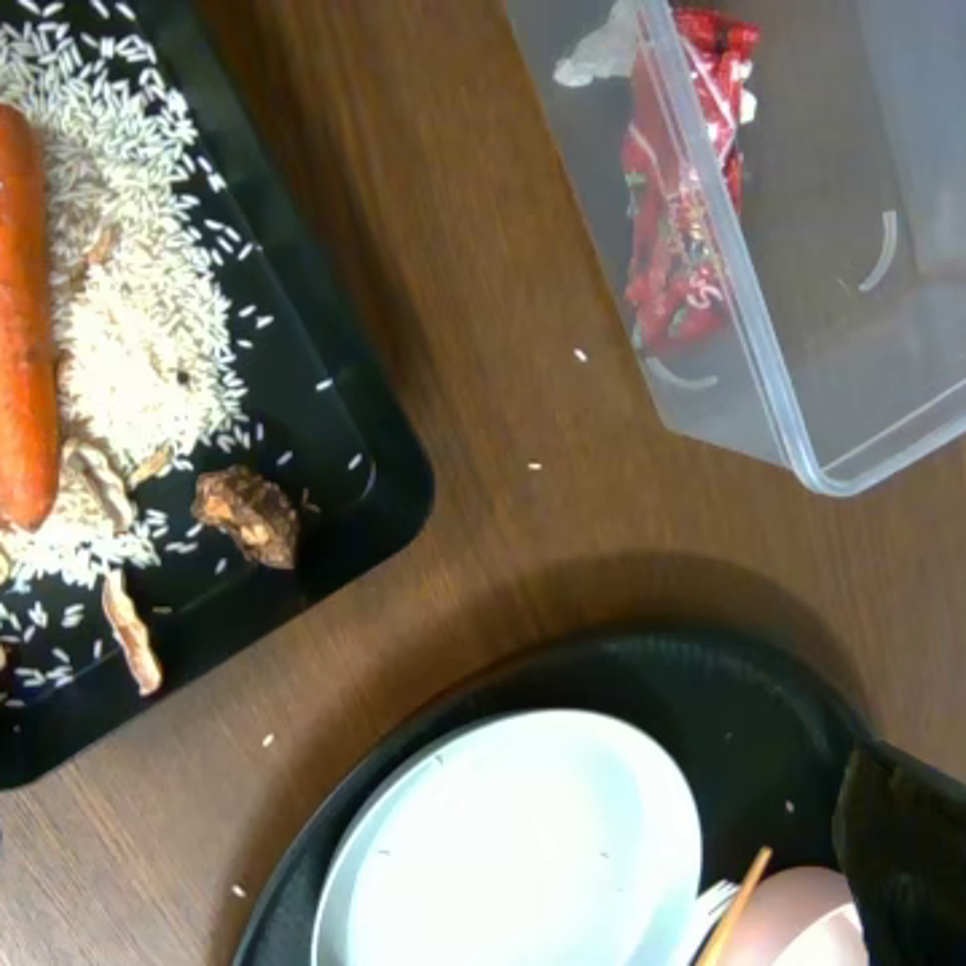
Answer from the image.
[request] If the hand sits mid-frame, which side of it, right or left, has more room to spare because of the brown chunk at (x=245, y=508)?
[reply] right
[request] If the brown chunk were nudged away from the picture's centre line, which way would it travel, right or left?
[reply] left
